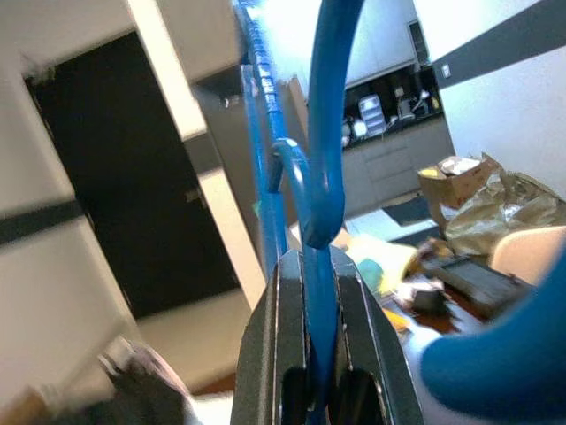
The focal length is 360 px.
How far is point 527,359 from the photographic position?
65 mm

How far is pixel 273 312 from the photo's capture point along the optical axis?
0.07m

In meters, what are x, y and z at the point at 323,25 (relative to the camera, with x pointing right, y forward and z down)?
(0.006, 0.061, -0.032)

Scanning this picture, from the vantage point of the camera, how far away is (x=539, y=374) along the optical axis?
0.06m

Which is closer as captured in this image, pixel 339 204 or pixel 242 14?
pixel 339 204

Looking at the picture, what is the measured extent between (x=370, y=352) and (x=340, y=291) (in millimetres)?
16

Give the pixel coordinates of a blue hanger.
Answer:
[323,177]

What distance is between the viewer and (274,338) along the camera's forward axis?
70 mm

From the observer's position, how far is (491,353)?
68 millimetres

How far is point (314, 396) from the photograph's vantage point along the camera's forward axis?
0.07 meters

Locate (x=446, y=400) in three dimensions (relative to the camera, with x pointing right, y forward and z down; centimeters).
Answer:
(3.2, 7.2, 3.8)

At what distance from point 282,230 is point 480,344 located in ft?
0.28

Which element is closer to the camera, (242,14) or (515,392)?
(515,392)

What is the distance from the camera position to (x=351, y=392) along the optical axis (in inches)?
2.59

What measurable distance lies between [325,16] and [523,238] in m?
1.01

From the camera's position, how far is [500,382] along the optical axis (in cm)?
6.5

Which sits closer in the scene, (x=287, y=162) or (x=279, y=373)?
(x=279, y=373)
